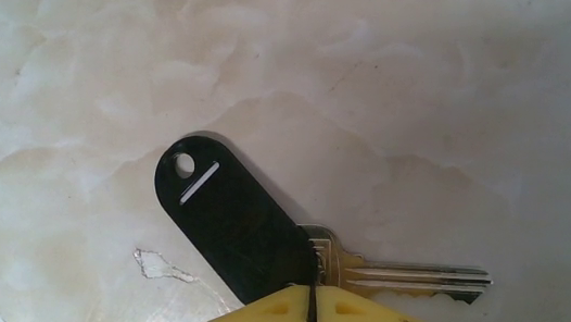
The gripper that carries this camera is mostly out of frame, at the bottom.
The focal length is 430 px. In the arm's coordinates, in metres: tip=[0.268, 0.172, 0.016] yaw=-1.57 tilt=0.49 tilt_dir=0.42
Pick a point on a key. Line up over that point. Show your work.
Key: at (249, 226)
Spot straight below the gripper: (321, 294)
Gap right in the picture ≈ -0.017 m
Gap up in the picture ≈ 0.016 m
Picture right, in the arm's axes = (cos(yaw), sin(yaw)) = (cos(-1.57), sin(-1.57)) = (0.001, -1.000)
Picture up, in the arm's axes = (-sin(yaw), cos(yaw)) = (1.000, 0.001)
Move = gap right · picture right + gap up · picture up = -0.017 · (0.001, -1.000) + 0.016 · (1.000, 0.001) = (0.016, 0.017) m
Target = tip + move = (0.268, 0.172) + (0.016, 0.017) = (0.284, 0.189) m
Distance to move = √(0.016² + 0.017²) = 0.023 m
Lined up before moving (within 0.02 m)? 0.023 ≥ 0.02, so no
